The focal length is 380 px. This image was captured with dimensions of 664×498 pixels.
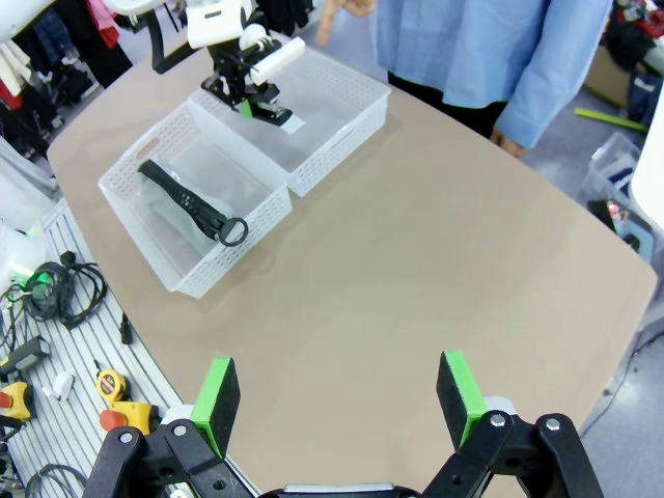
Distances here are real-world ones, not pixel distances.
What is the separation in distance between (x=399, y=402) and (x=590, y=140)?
1.865 meters

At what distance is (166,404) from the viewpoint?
0.600 meters

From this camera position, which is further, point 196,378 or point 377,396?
point 196,378

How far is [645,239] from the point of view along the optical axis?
0.890 metres

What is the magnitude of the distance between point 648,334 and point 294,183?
5.210 ft

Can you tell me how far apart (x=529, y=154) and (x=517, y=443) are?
71.74 inches

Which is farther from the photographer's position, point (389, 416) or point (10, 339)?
point (10, 339)

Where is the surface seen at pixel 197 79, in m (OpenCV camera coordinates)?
(-0.296, -0.390, 0.731)

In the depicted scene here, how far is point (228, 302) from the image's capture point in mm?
511

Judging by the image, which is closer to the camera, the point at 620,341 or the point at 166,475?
the point at 166,475

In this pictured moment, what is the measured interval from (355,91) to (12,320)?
0.919 m

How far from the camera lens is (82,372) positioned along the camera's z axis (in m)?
0.642

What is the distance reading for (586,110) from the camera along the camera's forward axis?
64.49 inches

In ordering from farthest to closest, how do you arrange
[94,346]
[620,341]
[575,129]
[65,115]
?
[65,115]
[575,129]
[94,346]
[620,341]

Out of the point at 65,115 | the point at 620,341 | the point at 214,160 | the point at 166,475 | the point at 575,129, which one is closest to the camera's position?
the point at 166,475

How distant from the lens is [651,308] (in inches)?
27.78

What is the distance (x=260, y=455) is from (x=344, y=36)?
235.6 cm

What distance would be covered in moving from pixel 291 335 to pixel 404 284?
16.1 cm

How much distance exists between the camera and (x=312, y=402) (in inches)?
17.36

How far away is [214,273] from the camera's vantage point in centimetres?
50.2

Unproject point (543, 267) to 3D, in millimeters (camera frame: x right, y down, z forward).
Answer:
(288, 14, 460)

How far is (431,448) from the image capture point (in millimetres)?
396

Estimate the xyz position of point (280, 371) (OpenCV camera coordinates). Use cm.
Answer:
(-6.6, 14.7, 46.2)
